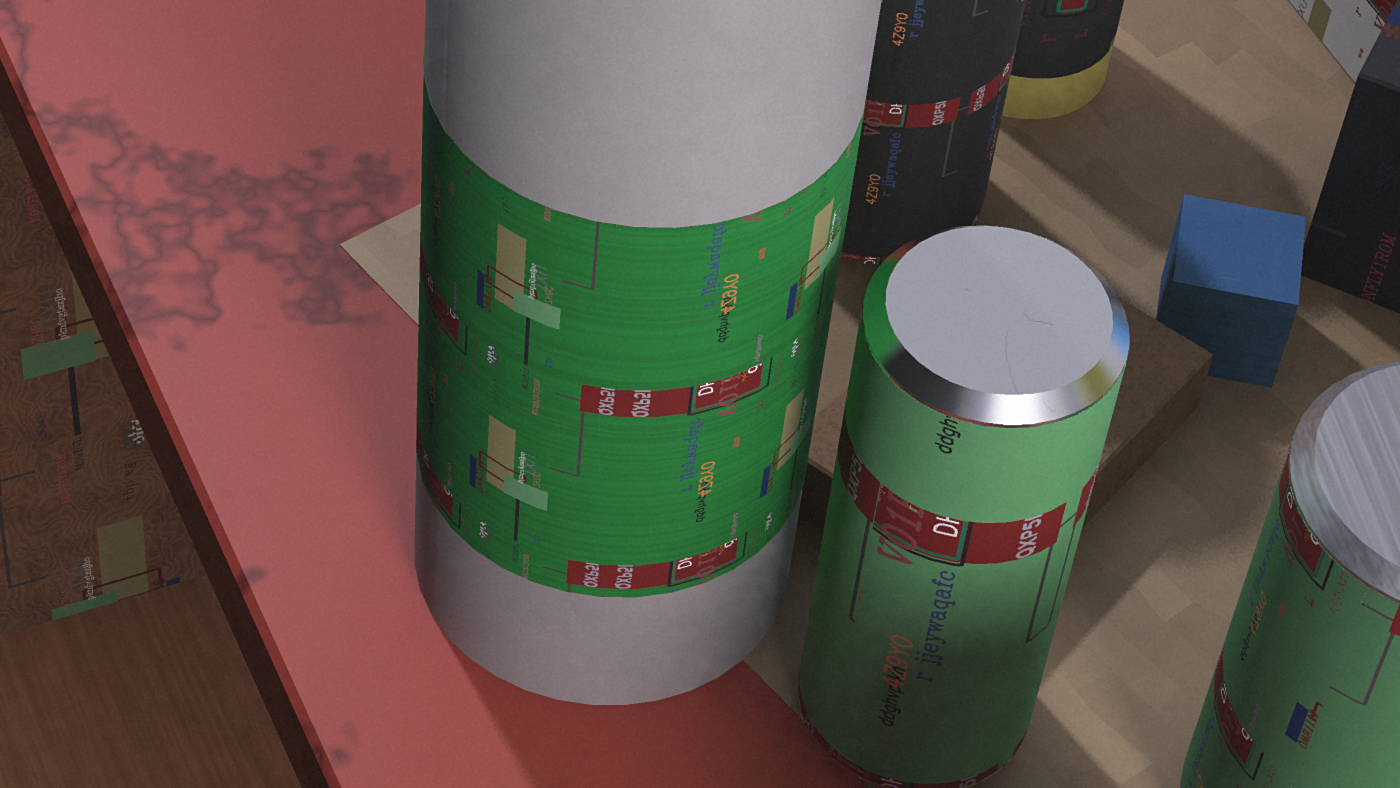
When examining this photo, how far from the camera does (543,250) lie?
0.625 meters

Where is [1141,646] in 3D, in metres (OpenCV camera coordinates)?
(0.103, 0.059, 0.754)

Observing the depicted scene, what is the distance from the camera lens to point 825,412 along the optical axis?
2.511ft

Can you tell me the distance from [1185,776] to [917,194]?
167mm

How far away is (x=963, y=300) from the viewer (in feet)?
2.091

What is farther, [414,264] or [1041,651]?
[414,264]

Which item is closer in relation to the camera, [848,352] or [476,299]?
[476,299]

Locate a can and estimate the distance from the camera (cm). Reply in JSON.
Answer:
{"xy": [957, 502], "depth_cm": 64.1}

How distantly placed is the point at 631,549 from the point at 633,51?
0.470ft

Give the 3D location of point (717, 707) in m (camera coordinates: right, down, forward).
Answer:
(0.004, 0.071, 0.734)

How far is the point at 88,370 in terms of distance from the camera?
5.413ft

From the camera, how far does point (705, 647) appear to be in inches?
28.57

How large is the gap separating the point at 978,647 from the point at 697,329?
96 millimetres

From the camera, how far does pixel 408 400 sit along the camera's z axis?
78.6cm

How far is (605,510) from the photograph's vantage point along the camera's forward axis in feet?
2.226

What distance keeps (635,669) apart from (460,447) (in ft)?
0.233

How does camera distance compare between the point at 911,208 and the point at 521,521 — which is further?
the point at 911,208

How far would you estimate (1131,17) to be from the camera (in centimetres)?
89.8
